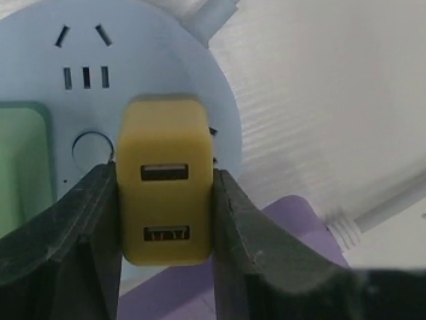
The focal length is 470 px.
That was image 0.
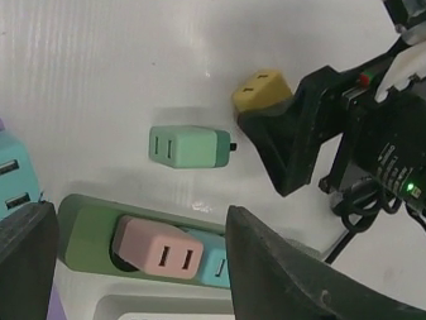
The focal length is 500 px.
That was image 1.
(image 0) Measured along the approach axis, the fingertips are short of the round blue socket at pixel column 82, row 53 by 0.034 meters.
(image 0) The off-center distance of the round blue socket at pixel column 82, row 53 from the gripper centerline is 0.029 meters to the left.
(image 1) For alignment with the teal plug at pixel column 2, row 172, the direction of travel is left.
